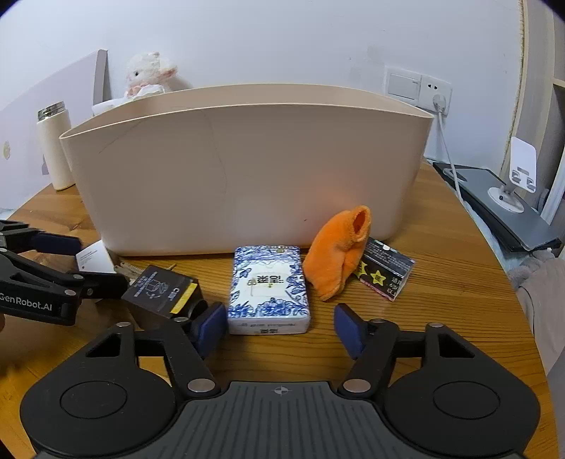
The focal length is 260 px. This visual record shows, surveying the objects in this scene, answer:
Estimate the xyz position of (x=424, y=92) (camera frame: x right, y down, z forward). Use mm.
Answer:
(333, -369, 483)

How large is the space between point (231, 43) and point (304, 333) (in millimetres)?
650

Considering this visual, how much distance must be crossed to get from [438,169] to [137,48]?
2.820 feet

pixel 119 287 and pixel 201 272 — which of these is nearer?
pixel 119 287

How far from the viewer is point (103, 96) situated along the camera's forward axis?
583mm

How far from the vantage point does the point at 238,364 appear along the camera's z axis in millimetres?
138

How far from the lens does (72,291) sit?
11.4 centimetres

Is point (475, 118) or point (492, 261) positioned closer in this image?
point (492, 261)

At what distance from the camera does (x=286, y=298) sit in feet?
0.493

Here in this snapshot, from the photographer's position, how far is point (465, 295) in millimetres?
178

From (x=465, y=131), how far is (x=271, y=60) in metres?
0.521

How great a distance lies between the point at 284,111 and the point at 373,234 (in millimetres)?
124

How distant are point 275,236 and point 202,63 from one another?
1.959ft

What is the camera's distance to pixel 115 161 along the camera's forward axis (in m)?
0.134

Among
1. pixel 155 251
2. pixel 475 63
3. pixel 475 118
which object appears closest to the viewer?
pixel 155 251

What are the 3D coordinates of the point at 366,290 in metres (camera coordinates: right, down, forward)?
(0.060, 0.031, 0.185)

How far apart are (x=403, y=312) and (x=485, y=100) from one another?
2.186 ft

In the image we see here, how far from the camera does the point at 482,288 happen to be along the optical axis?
182 mm

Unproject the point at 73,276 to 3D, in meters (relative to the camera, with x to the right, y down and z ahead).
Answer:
(-0.130, 0.018, 0.123)

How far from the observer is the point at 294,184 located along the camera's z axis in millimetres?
163

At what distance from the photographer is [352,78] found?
506mm

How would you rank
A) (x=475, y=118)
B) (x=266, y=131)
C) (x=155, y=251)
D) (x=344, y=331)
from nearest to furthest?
1. (x=344, y=331)
2. (x=266, y=131)
3. (x=155, y=251)
4. (x=475, y=118)

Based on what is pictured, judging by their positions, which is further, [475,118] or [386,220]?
[475,118]
